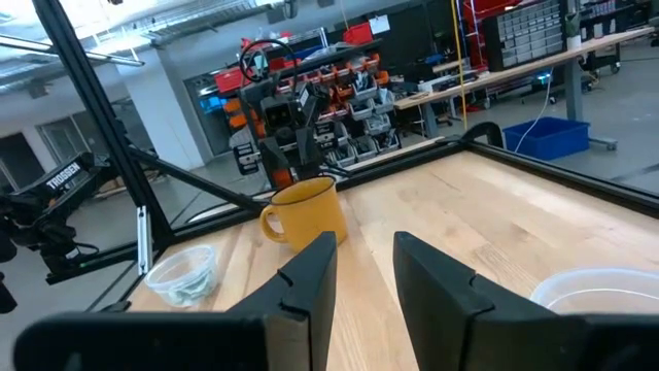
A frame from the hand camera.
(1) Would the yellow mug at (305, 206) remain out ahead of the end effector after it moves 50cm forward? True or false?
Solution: False
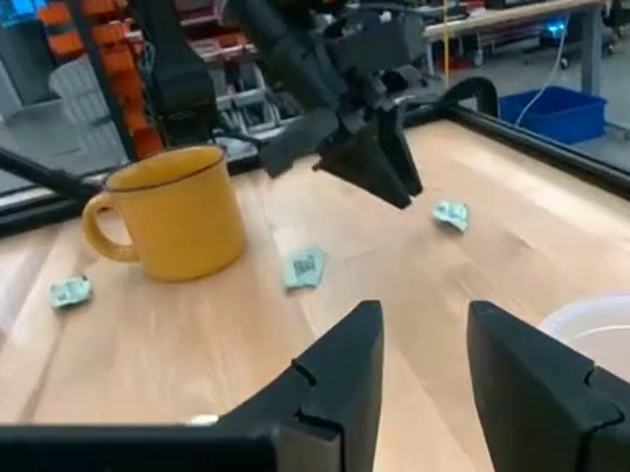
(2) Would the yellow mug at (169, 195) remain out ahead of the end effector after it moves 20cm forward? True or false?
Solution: True
